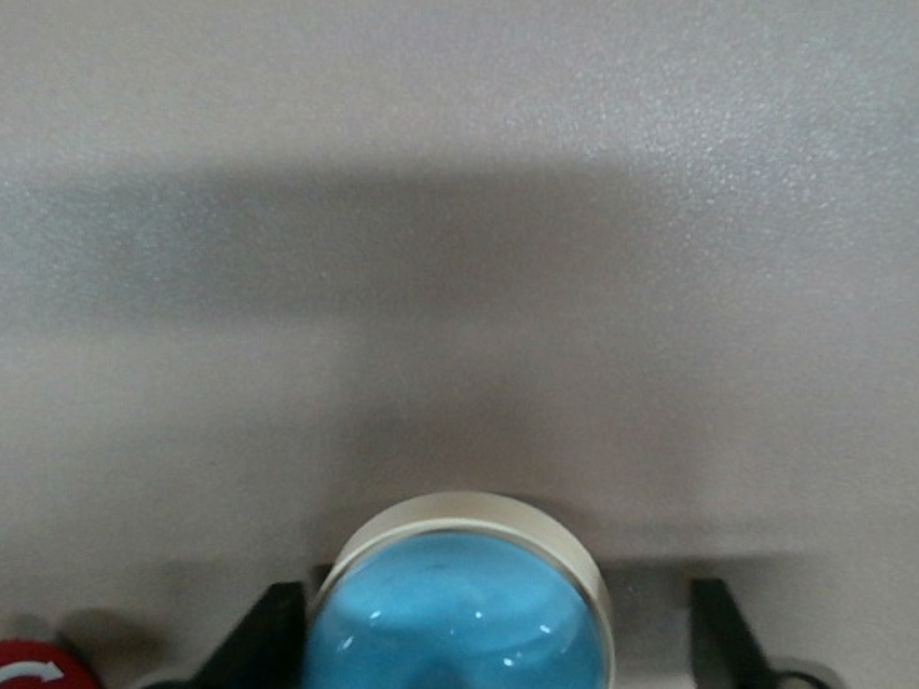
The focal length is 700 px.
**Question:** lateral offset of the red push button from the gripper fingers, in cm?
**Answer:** 9.8 centimeters left

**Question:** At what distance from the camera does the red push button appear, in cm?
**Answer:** 14.1 centimeters

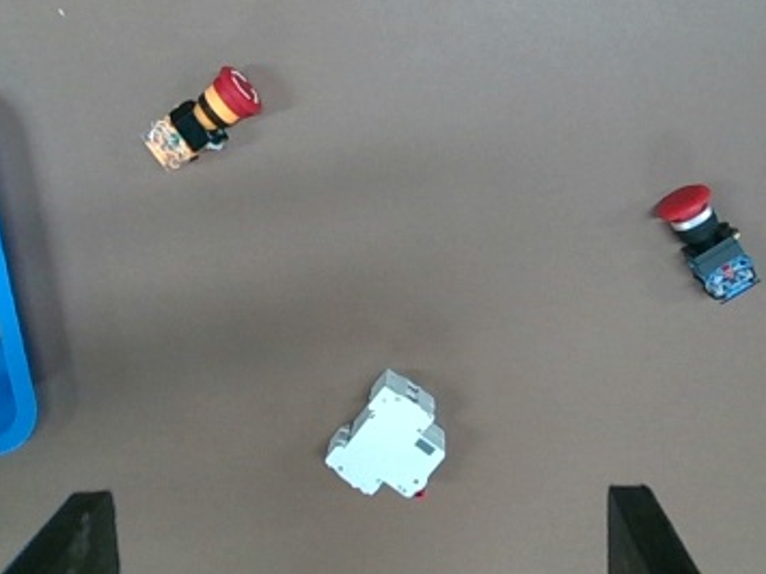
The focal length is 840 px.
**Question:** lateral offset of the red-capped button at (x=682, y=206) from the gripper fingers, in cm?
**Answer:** 19.3 centimeters right

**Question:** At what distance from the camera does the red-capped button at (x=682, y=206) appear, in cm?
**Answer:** 55.9 centimeters

